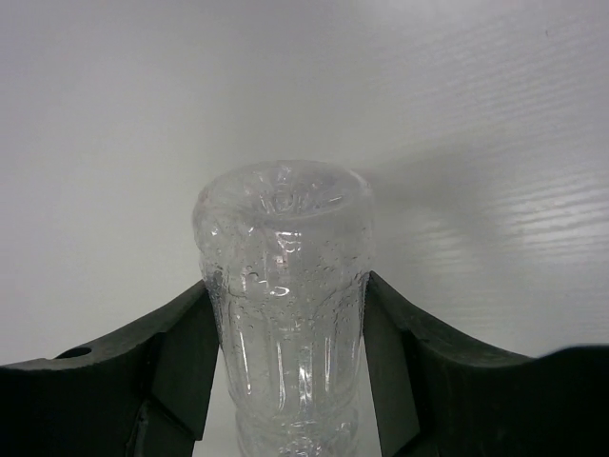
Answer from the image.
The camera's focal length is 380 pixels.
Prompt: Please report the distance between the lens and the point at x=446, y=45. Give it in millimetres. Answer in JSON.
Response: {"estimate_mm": 154}

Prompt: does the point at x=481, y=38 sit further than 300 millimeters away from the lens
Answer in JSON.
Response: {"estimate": false}

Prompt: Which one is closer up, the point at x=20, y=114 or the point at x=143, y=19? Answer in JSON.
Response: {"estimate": "point at x=143, y=19"}

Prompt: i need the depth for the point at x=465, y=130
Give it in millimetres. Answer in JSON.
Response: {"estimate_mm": 164}

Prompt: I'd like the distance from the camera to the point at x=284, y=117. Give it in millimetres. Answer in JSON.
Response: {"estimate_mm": 185}

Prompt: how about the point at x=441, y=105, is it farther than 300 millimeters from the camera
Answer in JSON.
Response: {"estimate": false}

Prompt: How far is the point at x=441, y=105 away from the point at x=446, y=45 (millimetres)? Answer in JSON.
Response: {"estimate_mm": 24}

